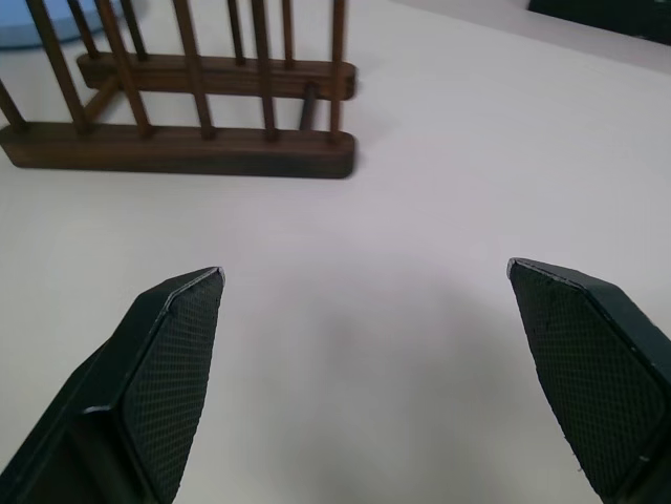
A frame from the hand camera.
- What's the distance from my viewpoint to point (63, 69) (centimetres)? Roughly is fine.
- 22 centimetres
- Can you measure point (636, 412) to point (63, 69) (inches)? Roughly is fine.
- 11 inches
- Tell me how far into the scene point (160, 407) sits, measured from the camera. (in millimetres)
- 67 millimetres
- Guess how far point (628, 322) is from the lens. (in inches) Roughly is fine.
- 3 inches
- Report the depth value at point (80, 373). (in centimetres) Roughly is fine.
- 6 centimetres
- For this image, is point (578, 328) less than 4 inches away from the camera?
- yes
